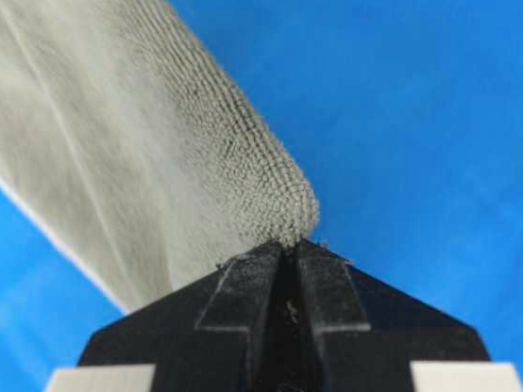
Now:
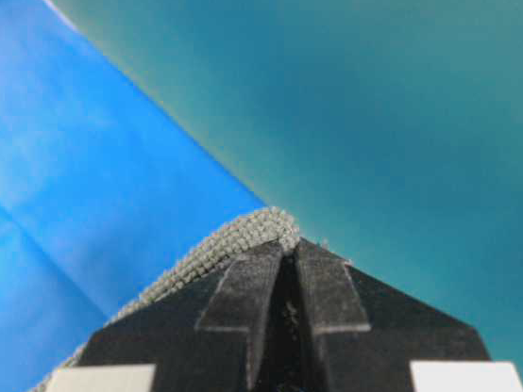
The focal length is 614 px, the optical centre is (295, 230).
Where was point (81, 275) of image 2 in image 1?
out of view
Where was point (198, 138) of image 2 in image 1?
out of view
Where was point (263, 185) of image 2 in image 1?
out of view
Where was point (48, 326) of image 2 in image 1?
out of view
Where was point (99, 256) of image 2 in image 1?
out of view
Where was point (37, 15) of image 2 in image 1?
out of view
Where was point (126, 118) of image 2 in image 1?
out of view
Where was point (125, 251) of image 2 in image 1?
out of view
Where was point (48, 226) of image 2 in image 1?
out of view
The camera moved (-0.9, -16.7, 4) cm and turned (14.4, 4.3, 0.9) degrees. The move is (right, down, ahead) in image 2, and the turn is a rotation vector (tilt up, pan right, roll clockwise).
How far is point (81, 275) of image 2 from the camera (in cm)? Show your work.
Match in image 1: out of view, so can't triangulate
Depth by eye ≈ 44.7 cm
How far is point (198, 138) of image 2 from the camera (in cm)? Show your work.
Match in image 1: out of view, so can't triangulate
Depth by eye ≈ 50.5 cm
